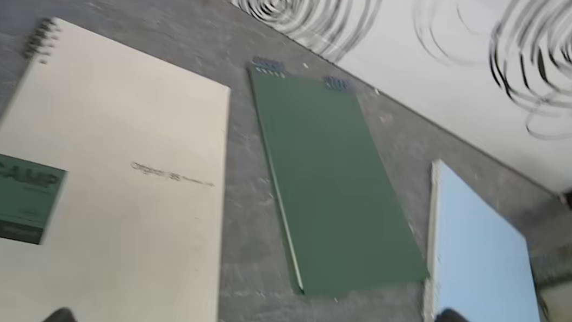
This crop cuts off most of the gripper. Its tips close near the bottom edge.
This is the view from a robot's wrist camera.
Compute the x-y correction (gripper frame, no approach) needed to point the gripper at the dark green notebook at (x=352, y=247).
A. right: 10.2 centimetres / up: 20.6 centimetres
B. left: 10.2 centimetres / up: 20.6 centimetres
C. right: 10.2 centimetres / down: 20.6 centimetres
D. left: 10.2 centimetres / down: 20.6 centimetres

C.

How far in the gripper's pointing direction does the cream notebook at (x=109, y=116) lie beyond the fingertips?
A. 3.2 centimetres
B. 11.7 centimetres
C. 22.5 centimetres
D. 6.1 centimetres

C.

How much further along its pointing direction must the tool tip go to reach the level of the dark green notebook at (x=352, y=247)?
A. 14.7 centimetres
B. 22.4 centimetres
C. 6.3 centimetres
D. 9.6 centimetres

B.

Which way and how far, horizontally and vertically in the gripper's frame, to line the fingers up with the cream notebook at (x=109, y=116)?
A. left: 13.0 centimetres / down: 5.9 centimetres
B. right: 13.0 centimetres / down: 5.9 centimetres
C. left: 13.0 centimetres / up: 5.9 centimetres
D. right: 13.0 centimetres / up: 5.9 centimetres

A.

